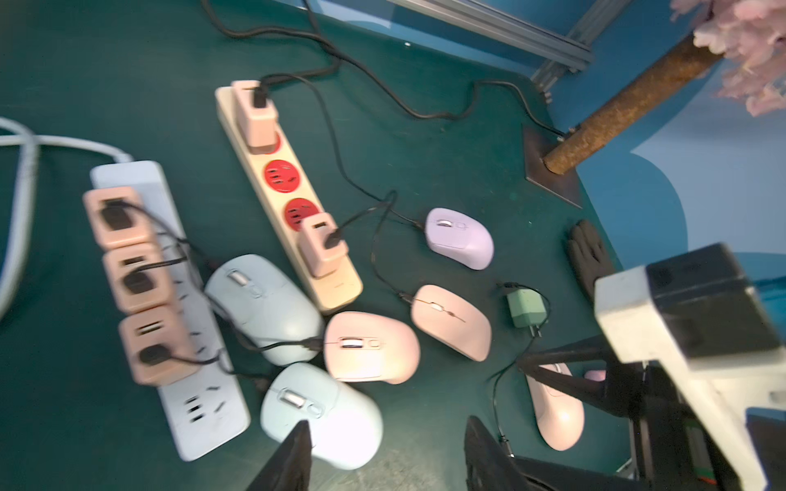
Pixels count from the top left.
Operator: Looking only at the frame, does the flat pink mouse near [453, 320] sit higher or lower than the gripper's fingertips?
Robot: In the frame, the flat pink mouse near [453, 320] appears higher than the gripper's fingertips.
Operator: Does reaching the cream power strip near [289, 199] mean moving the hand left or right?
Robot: Left!
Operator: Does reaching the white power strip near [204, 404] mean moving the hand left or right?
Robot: Left!
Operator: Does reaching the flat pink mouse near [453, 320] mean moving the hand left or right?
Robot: Right!
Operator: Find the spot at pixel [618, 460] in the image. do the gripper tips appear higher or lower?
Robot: In the image, the gripper tips appear higher than the spot at pixel [618, 460].
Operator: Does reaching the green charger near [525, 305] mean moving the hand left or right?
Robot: Right!
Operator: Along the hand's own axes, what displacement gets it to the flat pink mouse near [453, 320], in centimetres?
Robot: The fingertips will meet the flat pink mouse near [453, 320] after a gripper-frame move of 7.3 cm to the right, 10.3 cm down and 18.7 cm forward.
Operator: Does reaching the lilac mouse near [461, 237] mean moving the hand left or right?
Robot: Right!
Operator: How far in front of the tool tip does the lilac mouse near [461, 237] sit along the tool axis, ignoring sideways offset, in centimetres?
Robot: 26.0 cm along the approach axis.
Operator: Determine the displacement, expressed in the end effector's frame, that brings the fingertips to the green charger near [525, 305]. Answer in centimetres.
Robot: The fingertips will meet the green charger near [525, 305] after a gripper-frame move of 17.9 cm to the right, 11.8 cm down and 23.5 cm forward.
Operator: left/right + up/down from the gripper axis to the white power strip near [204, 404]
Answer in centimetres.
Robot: You'd move 13.4 cm to the left and 8.6 cm down.
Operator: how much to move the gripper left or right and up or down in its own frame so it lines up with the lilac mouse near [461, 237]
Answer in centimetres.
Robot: Aligning the claw with the lilac mouse near [461, 237] in the tool frame takes 9.3 cm to the right and 3.9 cm down.
